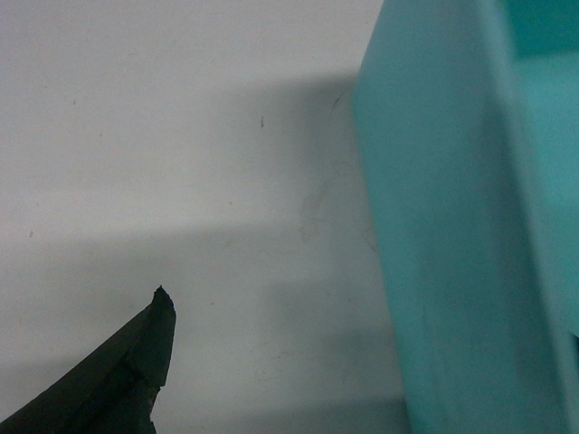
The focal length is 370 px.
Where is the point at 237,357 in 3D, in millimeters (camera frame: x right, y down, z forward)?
(-24, 52, 145)

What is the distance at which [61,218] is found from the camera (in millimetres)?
150

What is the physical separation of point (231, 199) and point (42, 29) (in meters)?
0.113

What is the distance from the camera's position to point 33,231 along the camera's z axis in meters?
0.148

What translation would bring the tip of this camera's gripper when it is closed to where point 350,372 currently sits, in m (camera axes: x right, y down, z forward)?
(0.012, 0.036, 0.047)

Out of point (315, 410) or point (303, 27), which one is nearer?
point (315, 410)

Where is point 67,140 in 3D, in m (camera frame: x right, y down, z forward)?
(-0.097, -0.036, 0.154)

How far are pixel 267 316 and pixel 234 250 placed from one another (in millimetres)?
30

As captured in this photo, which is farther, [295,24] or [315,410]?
[295,24]

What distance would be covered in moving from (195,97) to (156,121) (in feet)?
0.067

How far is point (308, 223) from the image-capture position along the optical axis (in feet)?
0.520

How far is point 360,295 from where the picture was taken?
0.150 m

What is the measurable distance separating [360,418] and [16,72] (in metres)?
0.204

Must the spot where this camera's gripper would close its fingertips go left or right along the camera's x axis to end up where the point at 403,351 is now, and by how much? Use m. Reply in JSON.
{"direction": "right", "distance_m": 0.032}

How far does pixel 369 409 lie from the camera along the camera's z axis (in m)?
0.144

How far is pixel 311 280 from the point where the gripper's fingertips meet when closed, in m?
0.056

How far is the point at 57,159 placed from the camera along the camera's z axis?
0.153 metres

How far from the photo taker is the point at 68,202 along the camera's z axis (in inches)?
5.96

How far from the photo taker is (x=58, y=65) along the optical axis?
0.523 ft

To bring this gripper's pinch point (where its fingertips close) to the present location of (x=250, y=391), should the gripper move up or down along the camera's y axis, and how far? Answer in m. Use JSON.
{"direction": "down", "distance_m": 0.042}

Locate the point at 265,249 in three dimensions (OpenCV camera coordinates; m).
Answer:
(-0.014, 0.010, 0.156)

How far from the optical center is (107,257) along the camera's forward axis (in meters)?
0.147

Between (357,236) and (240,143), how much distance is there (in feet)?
0.215

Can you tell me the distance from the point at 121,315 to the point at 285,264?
0.065m
